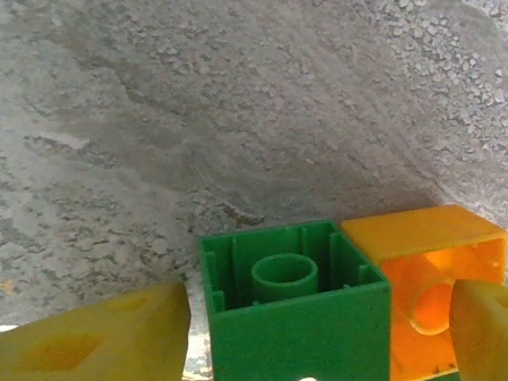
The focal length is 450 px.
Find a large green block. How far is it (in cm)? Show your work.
Position in the image: (297, 303)
Edges: (210, 327), (389, 312)
Size in pixels = sqrt((389 - 210)^2 + (327 - 312)^2) = 180 px
Real size ≈ 3.2 cm
Distance = focal length * real size / size in pixels = 450 * 3.2 / 180 = 8.0 cm
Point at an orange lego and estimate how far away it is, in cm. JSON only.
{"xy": [428, 248], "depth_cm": 9.0}
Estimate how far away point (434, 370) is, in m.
0.095
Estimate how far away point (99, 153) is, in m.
0.089
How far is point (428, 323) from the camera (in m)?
0.094
